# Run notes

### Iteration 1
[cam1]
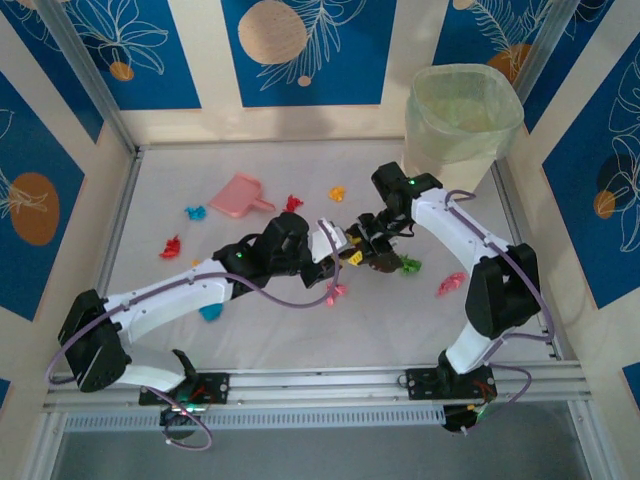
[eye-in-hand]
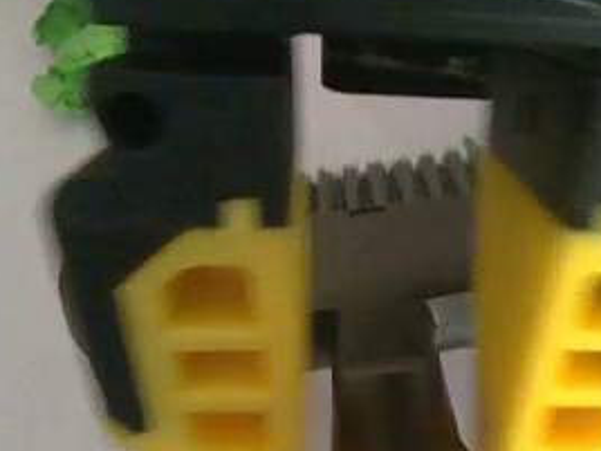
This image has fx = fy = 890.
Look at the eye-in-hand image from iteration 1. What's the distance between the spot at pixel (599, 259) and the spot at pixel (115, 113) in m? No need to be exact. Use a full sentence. The segment joining the spot at pixel (599, 259) and the spot at pixel (115, 113) has a length of 0.05 m.

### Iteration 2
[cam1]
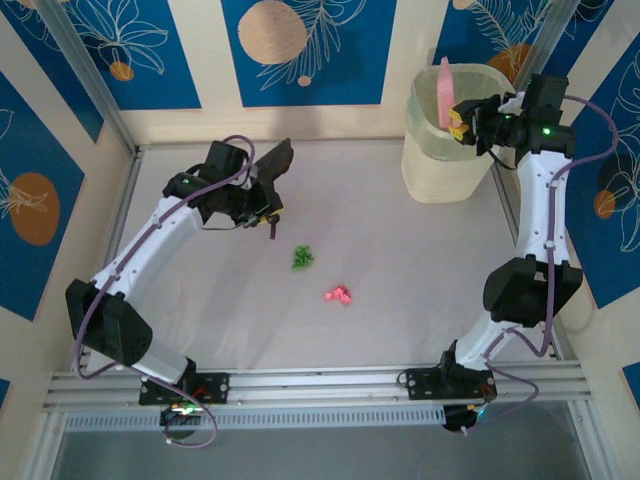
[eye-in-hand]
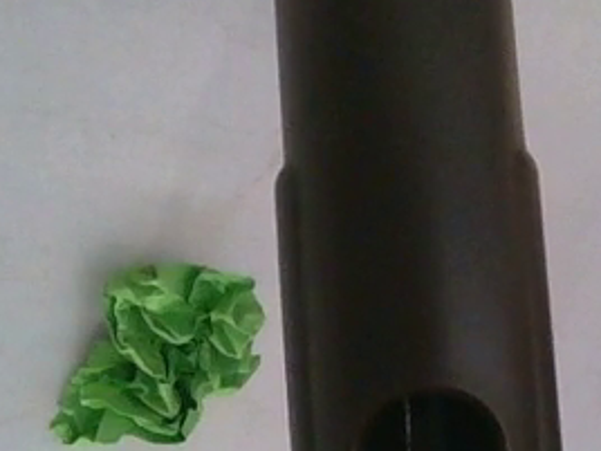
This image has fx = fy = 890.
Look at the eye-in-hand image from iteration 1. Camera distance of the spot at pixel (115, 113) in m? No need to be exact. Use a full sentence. From the lens, the spot at pixel (115, 113) is about 0.09 m away.
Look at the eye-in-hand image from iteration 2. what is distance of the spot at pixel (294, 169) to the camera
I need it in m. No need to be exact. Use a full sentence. The spot at pixel (294, 169) is at a depth of 0.08 m.
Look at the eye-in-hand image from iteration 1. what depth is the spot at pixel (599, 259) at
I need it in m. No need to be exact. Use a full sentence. The z-distance from the camera to the spot at pixel (599, 259) is 0.10 m.
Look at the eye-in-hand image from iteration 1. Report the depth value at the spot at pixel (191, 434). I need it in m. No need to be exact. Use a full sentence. By my estimate, the spot at pixel (191, 434) is 0.11 m from the camera.
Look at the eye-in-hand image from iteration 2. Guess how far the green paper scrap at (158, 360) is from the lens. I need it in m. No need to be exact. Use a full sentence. By my estimate, the green paper scrap at (158, 360) is 0.28 m from the camera.
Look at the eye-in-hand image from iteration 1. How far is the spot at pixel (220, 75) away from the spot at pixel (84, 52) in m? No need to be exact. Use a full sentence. The straight-line distance between the spot at pixel (220, 75) and the spot at pixel (84, 52) is 0.35 m.
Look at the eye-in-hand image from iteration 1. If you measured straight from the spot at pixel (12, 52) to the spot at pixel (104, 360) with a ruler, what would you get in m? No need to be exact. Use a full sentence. A string stretched from the spot at pixel (12, 52) to the spot at pixel (104, 360) would measure 0.39 m.
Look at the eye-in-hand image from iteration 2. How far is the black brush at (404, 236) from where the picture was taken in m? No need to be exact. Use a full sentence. The camera sees the black brush at (404, 236) at a depth of 0.07 m.
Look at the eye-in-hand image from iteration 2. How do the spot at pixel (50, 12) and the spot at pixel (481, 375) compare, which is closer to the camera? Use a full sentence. In the comparison between the spot at pixel (50, 12) and the spot at pixel (481, 375), the closer to the camera is the spot at pixel (481, 375).
